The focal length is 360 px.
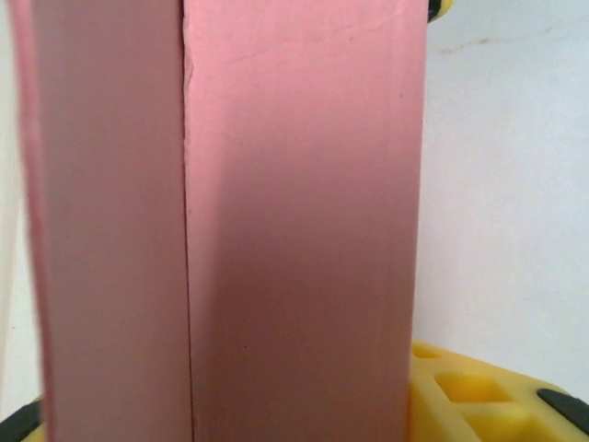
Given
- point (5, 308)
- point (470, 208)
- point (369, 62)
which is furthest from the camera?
point (5, 308)

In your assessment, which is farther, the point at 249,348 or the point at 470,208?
the point at 470,208

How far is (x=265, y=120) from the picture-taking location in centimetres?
6.1

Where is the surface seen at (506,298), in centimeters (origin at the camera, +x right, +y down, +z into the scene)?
(8.8, 3.2, 14.9)

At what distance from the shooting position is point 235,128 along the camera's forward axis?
0.061 m

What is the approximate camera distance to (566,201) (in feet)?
0.456

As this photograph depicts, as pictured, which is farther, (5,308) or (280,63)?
(5,308)

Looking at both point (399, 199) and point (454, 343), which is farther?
point (454, 343)

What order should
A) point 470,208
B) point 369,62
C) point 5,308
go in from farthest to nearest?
point 5,308 > point 470,208 > point 369,62

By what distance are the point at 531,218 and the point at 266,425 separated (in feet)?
0.439

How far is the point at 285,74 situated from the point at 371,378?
5.5 cm

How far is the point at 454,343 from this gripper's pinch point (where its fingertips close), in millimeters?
97

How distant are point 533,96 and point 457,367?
0.419 feet

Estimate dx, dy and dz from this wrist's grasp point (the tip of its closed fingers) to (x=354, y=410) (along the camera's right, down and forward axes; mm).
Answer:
(9, 0, -28)

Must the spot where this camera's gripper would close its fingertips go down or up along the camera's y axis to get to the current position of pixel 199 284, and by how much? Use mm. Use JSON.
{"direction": "up", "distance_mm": 24}

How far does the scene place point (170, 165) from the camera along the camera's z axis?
6.0 centimetres

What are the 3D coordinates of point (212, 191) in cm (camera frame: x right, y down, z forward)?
(-1.4, -0.5, 6.2)

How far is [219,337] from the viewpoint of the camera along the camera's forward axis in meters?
0.064

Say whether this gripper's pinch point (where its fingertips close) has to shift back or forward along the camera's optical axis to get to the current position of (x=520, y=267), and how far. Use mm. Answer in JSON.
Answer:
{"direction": "forward", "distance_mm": 53}

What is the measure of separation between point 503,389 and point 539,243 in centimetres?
10.2

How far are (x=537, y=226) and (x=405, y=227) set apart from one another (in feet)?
0.370

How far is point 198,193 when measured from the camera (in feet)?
0.204

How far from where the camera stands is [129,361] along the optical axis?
0.054 metres

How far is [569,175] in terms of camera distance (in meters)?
0.139

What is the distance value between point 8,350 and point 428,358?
0.542m

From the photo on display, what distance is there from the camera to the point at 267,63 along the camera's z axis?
0.060 m

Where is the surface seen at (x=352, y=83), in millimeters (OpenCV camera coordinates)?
(10, -23, 61)
